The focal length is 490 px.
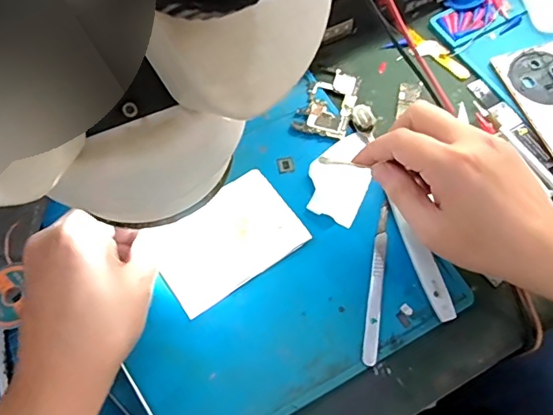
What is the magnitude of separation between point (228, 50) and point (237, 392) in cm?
25.5

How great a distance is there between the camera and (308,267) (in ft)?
1.185

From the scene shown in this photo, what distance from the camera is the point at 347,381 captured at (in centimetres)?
32.7

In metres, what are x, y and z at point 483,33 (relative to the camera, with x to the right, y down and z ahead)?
(0.192, -0.161, 0.453)

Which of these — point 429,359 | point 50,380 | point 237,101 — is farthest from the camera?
point 429,359

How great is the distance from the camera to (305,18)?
134 millimetres

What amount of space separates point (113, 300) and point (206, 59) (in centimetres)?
18.4

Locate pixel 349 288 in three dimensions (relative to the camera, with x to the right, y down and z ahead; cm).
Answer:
(5.2, 5.8, 35.3)

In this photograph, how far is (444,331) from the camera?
34.0cm

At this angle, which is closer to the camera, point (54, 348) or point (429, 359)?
point (54, 348)

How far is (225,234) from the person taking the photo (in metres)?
0.369

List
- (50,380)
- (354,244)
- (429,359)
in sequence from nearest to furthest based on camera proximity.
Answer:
1. (50,380)
2. (429,359)
3. (354,244)

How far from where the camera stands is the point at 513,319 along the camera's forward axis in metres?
0.341

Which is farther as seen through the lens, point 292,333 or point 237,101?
point 292,333

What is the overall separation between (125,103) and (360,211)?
251 mm

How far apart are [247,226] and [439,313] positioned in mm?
150

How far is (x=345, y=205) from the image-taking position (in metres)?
0.380

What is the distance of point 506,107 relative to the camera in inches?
16.53

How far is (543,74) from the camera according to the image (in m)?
0.434

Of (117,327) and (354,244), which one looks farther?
(354,244)

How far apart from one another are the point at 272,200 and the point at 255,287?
70 mm

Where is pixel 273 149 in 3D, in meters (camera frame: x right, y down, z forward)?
(-0.002, -0.048, 0.407)

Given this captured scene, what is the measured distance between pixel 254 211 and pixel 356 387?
0.145 metres
